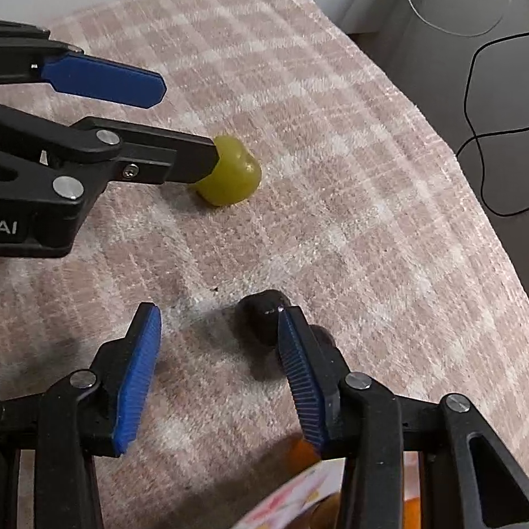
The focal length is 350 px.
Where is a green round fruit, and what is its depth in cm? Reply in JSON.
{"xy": [228, 177], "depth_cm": 15.9}
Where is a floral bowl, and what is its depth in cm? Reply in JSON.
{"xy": [270, 508], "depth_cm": 9.5}
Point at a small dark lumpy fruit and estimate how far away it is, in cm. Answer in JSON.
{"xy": [262, 321], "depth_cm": 13.8}
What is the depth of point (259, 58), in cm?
22.2
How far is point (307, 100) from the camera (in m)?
0.210
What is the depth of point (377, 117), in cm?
21.7
